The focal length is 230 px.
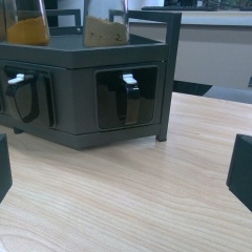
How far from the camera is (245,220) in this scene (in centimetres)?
26.7

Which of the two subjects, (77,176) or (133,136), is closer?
(77,176)

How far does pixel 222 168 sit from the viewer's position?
13.83 inches

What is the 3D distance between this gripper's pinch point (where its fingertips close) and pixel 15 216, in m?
0.203

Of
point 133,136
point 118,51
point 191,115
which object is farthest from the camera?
point 191,115

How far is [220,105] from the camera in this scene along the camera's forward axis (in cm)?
58.3

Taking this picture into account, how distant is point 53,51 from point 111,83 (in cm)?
9.5

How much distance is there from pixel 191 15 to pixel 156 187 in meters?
1.540

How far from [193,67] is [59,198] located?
161.7 cm

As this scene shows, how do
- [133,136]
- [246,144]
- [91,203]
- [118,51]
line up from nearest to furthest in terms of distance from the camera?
[246,144], [91,203], [118,51], [133,136]

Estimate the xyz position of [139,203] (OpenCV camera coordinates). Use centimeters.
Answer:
(1.5, 9.3, 27.8)

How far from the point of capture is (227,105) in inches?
22.99

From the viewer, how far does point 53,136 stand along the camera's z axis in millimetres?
394

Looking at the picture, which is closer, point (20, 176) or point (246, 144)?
point (246, 144)

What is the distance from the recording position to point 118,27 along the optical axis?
34.8 centimetres

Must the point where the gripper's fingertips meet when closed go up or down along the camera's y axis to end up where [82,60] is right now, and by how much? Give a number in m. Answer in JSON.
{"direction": "up", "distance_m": 0.098}

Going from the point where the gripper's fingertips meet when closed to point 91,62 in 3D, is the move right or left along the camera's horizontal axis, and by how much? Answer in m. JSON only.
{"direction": "left", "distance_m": 0.044}

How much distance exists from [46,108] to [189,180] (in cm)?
23.9

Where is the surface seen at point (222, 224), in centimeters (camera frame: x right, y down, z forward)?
(10.2, 10.6, 25.9)

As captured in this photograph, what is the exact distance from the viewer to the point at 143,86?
1.177 ft

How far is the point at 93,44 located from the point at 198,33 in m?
1.416

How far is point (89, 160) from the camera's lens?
0.351 meters

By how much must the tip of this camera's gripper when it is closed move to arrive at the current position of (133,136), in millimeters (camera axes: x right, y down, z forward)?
(17, 12, 288)

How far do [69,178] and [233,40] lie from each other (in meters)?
1.553

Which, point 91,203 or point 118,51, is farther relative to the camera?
point 118,51

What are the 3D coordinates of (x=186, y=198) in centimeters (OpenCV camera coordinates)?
(7.3, 8.9, 29.1)

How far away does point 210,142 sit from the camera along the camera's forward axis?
421 mm
